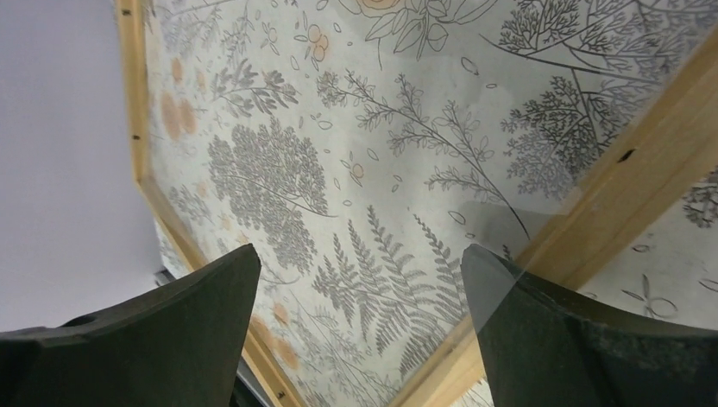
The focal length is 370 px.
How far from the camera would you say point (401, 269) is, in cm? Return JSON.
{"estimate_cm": 18.8}
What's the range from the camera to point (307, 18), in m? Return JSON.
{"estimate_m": 0.188}
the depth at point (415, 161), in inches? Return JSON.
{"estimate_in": 6.4}
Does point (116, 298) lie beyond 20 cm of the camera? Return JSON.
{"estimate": true}
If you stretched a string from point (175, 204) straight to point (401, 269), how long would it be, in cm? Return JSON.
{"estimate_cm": 31.7}
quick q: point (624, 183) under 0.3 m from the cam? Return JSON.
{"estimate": true}
